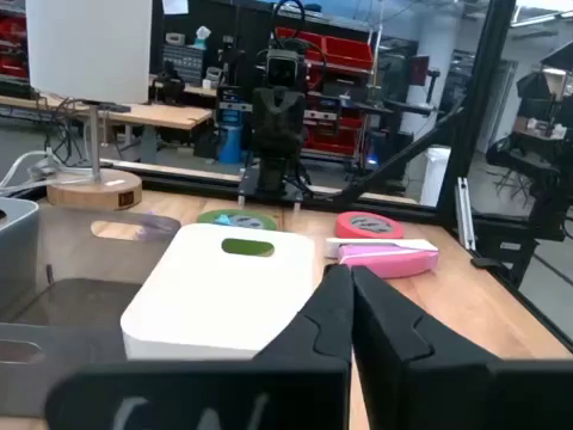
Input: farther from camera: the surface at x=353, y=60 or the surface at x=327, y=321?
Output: the surface at x=353, y=60
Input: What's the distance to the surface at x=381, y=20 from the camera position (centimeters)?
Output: around 439.0cm
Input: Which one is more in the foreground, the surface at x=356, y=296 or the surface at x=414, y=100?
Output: the surface at x=356, y=296
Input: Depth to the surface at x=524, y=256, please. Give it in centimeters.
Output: around 80.4cm
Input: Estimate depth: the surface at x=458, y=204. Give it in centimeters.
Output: around 74.6cm
